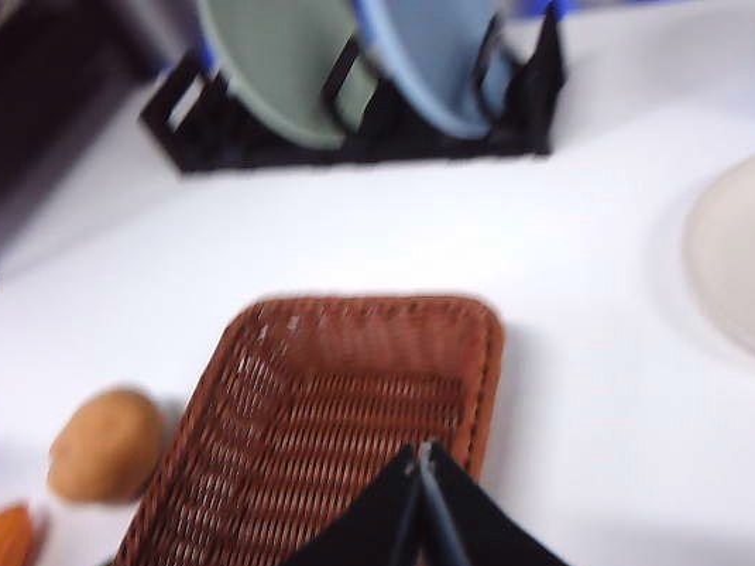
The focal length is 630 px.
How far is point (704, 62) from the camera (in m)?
0.58
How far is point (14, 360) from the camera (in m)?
0.59
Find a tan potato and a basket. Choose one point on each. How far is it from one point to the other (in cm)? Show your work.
Tan potato: pixel (105, 452), depth ≈ 41.0 cm
Basket: pixel (315, 387), depth ≈ 45.9 cm
Gap in the image plane ≈ 13.1 cm
Depth gap = 45.9 − 41.0 = 4.9 cm
Total distance = √(gap in the image plane² + depth gap²) = √(13.1² + 4.9²) = 14.0 cm
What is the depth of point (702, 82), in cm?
56.2
